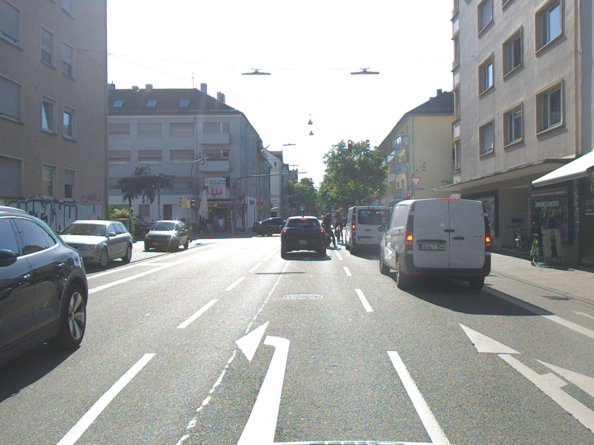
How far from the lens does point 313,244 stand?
22.9 m

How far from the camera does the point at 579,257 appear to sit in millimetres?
17451

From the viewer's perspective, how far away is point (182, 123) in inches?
2596

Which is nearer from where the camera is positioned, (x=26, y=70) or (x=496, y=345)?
(x=496, y=345)

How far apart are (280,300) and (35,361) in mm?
4932

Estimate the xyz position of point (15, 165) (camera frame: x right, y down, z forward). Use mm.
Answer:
(-10701, -2050, 23295)

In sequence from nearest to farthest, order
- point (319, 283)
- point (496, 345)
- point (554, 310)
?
point (496, 345), point (554, 310), point (319, 283)

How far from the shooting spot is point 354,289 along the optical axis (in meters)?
12.4

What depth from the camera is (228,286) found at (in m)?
13.4

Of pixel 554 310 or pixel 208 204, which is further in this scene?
pixel 208 204

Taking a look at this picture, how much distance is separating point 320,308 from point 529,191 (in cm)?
1414

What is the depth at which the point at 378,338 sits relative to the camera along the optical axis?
7433mm

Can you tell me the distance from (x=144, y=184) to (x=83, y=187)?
28802 mm

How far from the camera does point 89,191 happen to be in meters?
30.5

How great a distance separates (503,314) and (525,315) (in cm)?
35

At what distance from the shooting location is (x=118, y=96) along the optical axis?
70.2 meters

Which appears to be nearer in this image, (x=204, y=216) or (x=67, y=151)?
(x=67, y=151)

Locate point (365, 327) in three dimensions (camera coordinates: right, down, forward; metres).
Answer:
(0.94, 1.37, 8.16)

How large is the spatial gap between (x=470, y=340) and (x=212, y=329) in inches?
135

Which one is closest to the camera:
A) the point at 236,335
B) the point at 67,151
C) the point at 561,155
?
the point at 236,335

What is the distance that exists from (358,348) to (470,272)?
5.75 m

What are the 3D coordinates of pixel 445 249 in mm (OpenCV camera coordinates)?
(3023, 530, 12081)

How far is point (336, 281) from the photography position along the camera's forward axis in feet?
46.8
